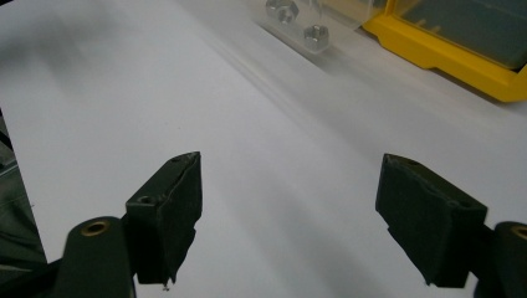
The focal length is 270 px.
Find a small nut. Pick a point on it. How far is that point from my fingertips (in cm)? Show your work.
Where the fingertips would meet: pixel (284, 164), depth ≈ 11.2 cm
Small nut: pixel (317, 32), depth ≈ 24.1 cm
Ahead = object depth - fingertip depth = 24.1 - 11.2 = 12.9 cm
Right of the fingertips ≈ 4.0 cm
Down from the fingertips ≈ -11.0 cm
Straight-line distance = sqrt(ahead^2 + right^2 + down^2) = sqrt(12.9^2 + 4.0^2 + (-11.0)^2) = 17.4 cm
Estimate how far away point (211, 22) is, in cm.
33.5
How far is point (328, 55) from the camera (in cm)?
27.2
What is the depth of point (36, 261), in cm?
32.1
